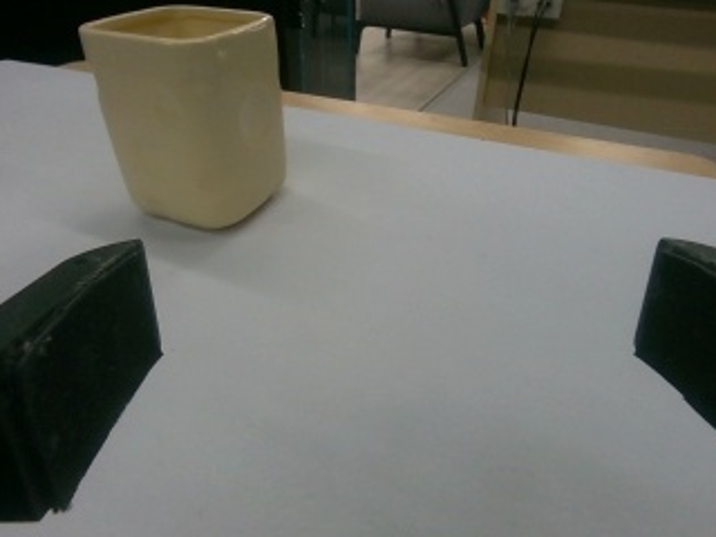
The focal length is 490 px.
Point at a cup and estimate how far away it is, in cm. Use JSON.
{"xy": [189, 110], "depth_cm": 25.0}
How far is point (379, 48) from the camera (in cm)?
373.0
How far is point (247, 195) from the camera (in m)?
0.30
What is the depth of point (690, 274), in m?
0.08
